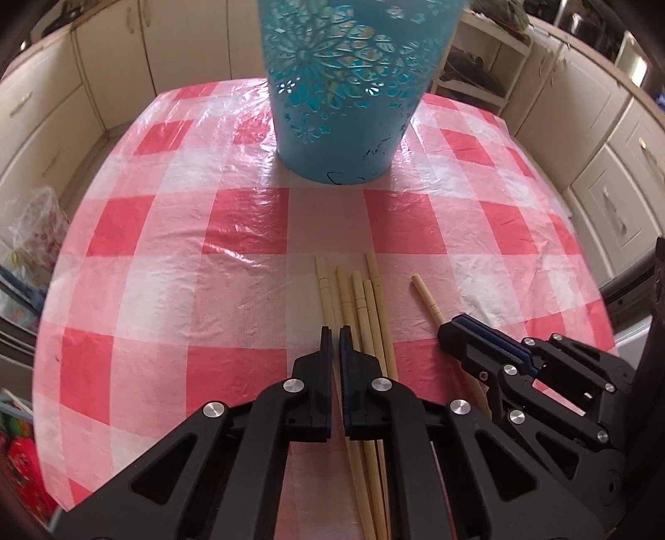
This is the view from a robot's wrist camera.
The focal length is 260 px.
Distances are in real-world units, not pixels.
The spot at (183, 260) lies at a distance from the spot at (288, 430) of about 11.9 cm.
Looking through the camera, the spot at (183, 260) is about 13.9 cm away.
The spot at (382, 59) is at a depth of 9.0 cm.
The distance between the lens and the spot at (430, 74) is 11.4 cm.
distance from the spot at (328, 139) to the spot at (166, 240) is roughly 12.3 cm
The spot at (382, 59) and the spot at (430, 74) are 4.7 cm apart.
From the lens, the spot at (328, 139) is about 14.3 cm away.
